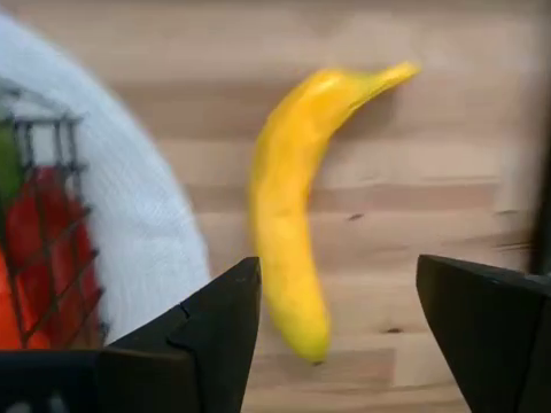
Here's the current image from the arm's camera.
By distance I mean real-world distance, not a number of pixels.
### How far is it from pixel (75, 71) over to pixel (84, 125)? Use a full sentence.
Measured in 3D, the distance from pixel (75, 71) to pixel (84, 125) is 3.0 centimeters.

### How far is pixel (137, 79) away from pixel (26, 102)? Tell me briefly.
Going straight from pixel (137, 79) to pixel (26, 102) covers 6.2 centimeters.

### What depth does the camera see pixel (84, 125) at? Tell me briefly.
The distance from the camera to pixel (84, 125) is 22.3 centimeters.

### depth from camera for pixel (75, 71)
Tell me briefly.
The camera is separated from pixel (75, 71) by 21.7 centimeters.

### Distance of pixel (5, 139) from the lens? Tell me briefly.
The z-distance from the camera to pixel (5, 139) is 20.9 centimeters.

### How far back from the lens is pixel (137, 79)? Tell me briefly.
Looking through the camera, pixel (137, 79) is about 21.9 centimeters away.

